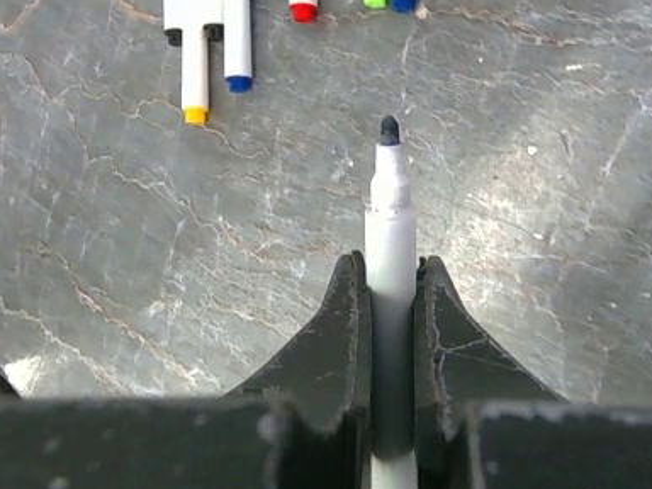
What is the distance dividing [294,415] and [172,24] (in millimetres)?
253

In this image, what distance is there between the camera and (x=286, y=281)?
0.244m

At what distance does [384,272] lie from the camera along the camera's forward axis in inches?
4.91

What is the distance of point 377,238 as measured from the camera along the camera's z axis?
13.6cm

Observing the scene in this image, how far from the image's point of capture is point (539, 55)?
19.2 centimetres

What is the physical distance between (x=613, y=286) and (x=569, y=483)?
166 millimetres

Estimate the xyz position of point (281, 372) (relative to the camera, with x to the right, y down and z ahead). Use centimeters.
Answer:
(-0.5, 1.6, 8.5)

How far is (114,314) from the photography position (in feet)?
0.958

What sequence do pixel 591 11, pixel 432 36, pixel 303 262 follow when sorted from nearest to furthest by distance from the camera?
pixel 591 11 < pixel 432 36 < pixel 303 262

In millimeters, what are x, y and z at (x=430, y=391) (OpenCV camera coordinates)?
(12, 17, 77)

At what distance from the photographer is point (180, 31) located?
0.866 feet

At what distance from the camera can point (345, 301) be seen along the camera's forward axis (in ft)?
0.372

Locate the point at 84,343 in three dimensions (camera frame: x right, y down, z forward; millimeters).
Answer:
(-103, 42, 302)

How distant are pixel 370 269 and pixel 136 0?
0.209 meters

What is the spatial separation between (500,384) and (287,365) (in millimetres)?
27

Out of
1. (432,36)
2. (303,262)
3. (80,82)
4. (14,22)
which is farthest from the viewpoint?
(14,22)

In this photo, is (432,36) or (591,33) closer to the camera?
(591,33)

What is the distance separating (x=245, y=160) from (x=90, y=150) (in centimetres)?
8.6

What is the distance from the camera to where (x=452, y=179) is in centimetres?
20.8

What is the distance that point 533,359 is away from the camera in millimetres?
195

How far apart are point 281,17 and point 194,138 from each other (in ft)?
0.194

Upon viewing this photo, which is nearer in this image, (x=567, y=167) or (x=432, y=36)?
(x=567, y=167)

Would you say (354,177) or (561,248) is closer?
(561,248)
